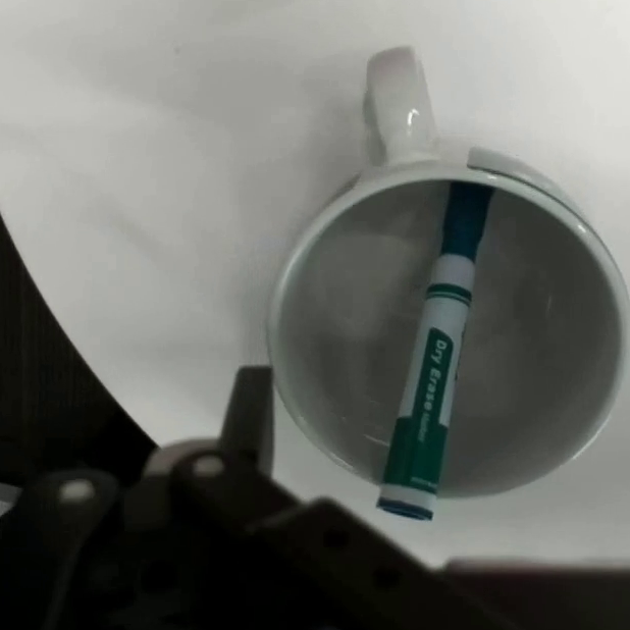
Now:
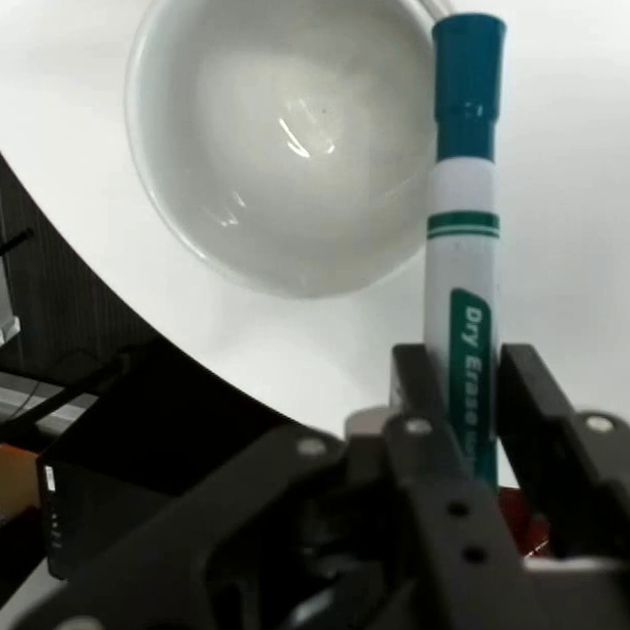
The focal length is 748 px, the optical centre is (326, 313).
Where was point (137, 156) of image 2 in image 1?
[274, 360]
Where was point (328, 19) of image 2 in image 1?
[429, 209]
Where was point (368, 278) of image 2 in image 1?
[503, 483]
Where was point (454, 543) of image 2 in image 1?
on the gripper
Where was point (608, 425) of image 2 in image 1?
on the gripper
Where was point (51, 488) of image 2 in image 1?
out of view
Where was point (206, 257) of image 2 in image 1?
[333, 457]
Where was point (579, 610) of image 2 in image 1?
on the gripper
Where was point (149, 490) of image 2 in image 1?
hidden
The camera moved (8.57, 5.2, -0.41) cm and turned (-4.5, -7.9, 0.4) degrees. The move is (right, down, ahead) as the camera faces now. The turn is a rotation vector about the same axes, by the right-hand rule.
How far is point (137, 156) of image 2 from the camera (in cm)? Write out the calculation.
Match in image 1: (274, 360)
Lens distortion: small
Without the rotation = (274, 360) rotated by (4.5, 7.9, -0.4) degrees = (377, 301)
Shift in x = 377 - 137 = 240 px
Pixels from centre = 377 - 326 = 51 px
Depth = (focal length * move right - pixels from centre * move ahead) / shift = (748 * 8.57 - 51 * (-0.41)) / 240 = (6410.36 - (-20.91)) / 240 = 6431.27 / 240 = 26.8 cm
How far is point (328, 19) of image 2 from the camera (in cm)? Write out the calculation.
Match in image 1: (429, 209)
Lens distortion: small
Without the rotation = (429, 209) rotated by (4.5, 7.9, -0.4) degrees = (538, 143)
Shift in x = 538 - 328 = 210 px
Pixels from centre = 538 - 326 = 212 px
Depth = (focal length * move right - pixels from centre * move ahead) / shift = (748 * 8.57 - 212 * (-0.41)) / 210 = (6410.36 - (-86.92)) / 210 = 6497.28 / 210 = 30.9 cm
